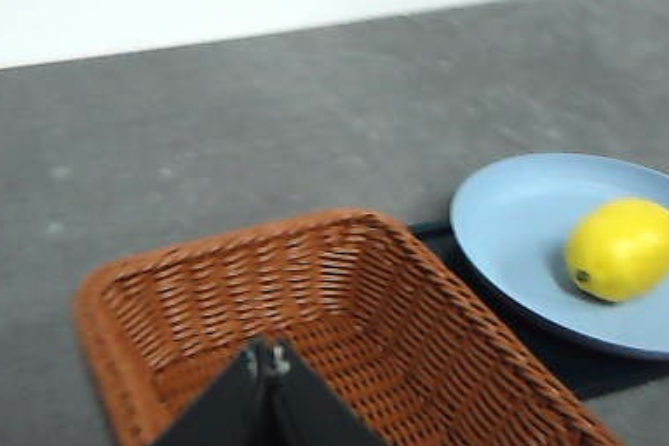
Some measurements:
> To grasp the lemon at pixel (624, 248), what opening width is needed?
7.1 cm.
